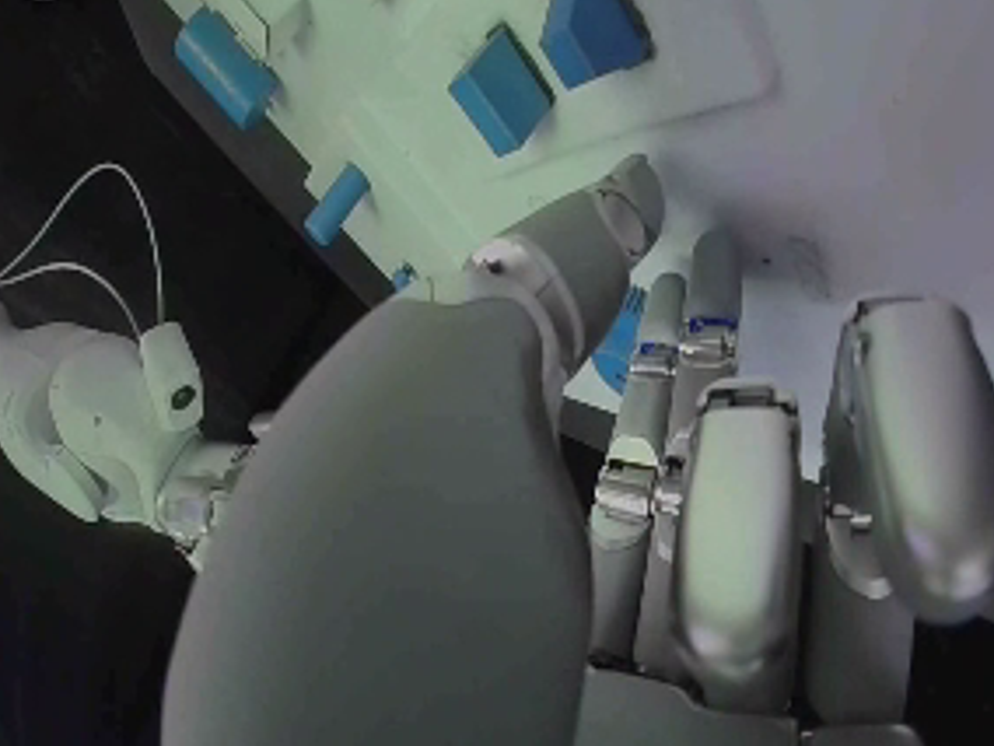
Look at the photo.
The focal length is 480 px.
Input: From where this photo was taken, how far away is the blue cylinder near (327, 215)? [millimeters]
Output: I'd estimate 223 millimeters.
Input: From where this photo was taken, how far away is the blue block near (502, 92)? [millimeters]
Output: I'd estimate 108 millimeters.
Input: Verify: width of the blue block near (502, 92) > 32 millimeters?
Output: No
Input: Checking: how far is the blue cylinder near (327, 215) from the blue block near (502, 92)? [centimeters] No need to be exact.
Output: They're about 15 centimeters apart.
